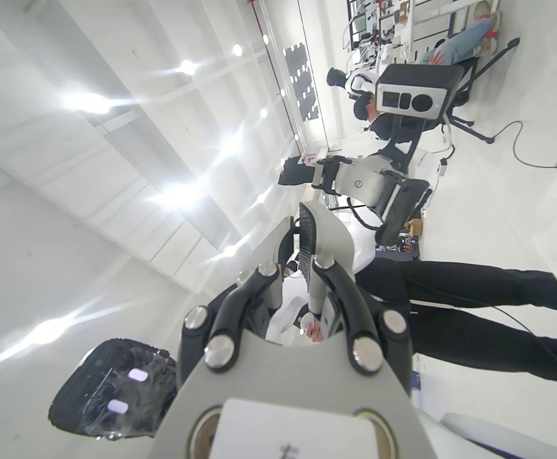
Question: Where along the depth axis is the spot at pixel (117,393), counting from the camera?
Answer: roughly 0.40m

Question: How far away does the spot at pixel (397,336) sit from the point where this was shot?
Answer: roughly 0.06m

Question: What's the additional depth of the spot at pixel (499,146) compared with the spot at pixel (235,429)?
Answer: roughly 1.61m

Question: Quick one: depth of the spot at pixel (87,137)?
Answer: roughly 3.89m

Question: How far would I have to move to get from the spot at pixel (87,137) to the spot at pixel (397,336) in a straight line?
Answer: roughly 5.89m

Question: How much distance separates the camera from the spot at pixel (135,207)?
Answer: roughly 4.31m

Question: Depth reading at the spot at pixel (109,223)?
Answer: roughly 4.01m

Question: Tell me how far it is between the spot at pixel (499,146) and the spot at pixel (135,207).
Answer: roughly 5.95m

